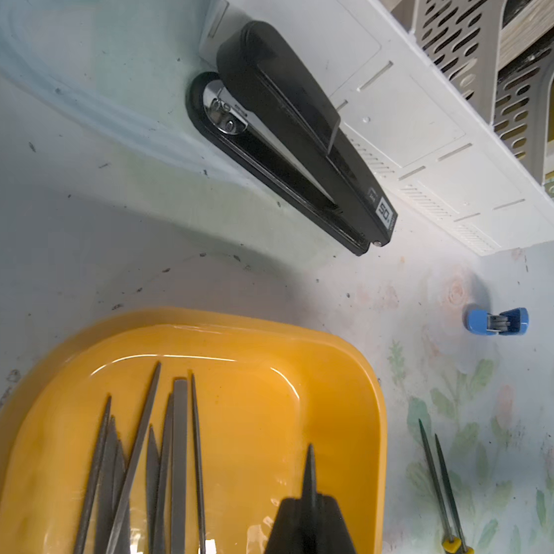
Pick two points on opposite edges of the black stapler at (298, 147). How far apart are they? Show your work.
Real span ≈ 6.0 cm
Edge pixels: (259, 180), (338, 115)
Span in the image = √((338 − 259)² + (180 − 115)²) = 102 px
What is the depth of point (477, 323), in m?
0.350
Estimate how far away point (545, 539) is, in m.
0.458
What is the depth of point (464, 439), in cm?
34.7
